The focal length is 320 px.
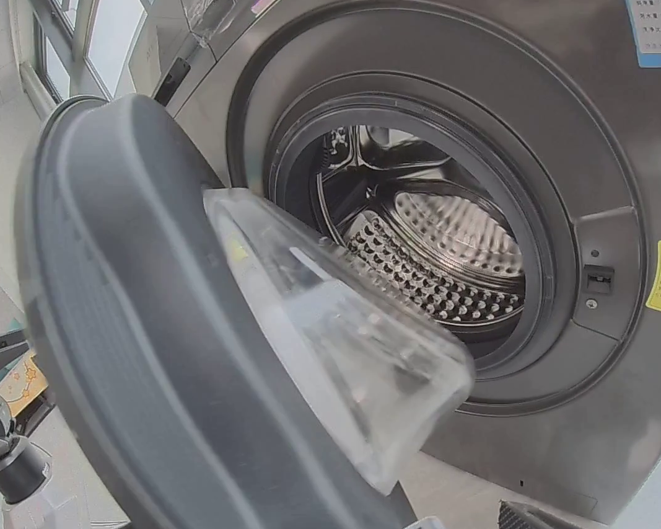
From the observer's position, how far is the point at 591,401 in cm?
22.6

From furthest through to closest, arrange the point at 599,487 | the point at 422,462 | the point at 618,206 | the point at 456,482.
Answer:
the point at 422,462, the point at 456,482, the point at 599,487, the point at 618,206

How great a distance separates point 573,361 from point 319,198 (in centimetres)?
34.6

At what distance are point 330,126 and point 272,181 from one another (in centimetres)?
12.1

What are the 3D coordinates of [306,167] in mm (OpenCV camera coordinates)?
(-25, -104, 350)

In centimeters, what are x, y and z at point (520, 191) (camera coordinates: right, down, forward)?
(12.4, -5.3, 19.8)

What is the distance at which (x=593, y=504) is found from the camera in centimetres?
28.6

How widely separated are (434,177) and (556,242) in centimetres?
39.6

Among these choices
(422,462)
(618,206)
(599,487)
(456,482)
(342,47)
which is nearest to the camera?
(618,206)

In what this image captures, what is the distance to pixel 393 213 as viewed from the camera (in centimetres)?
64.0

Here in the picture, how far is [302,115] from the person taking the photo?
0.923 ft

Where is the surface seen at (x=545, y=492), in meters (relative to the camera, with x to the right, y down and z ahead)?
(0.336, 0.331, 0.350)

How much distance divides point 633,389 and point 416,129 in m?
0.271

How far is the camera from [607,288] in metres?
0.180

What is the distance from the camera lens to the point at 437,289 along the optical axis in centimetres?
52.6

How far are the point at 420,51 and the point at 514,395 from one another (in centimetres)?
33.3

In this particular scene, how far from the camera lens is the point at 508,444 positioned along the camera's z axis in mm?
349

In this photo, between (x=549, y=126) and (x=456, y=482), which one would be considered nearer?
(x=549, y=126)

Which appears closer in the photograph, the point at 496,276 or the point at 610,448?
the point at 610,448

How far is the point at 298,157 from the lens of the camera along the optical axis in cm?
32.0

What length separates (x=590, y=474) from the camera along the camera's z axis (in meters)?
0.267

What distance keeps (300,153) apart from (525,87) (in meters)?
0.205

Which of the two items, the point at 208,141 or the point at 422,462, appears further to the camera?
the point at 422,462
